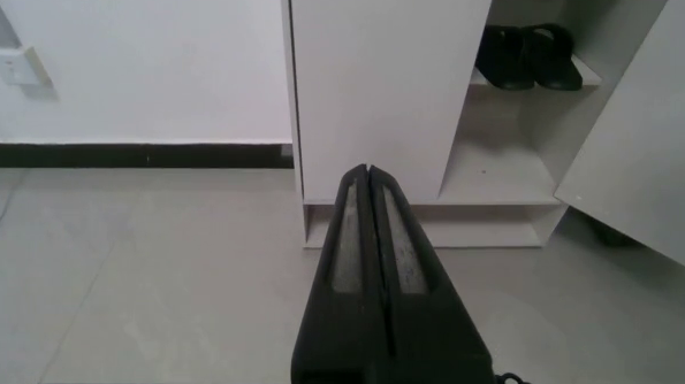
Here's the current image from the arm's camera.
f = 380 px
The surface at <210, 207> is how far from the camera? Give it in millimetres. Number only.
854
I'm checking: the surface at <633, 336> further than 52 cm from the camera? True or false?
True
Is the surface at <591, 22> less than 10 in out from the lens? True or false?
False
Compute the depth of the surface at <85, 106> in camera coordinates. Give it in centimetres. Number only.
82.9
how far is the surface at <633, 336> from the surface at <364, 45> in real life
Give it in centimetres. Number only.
69.8
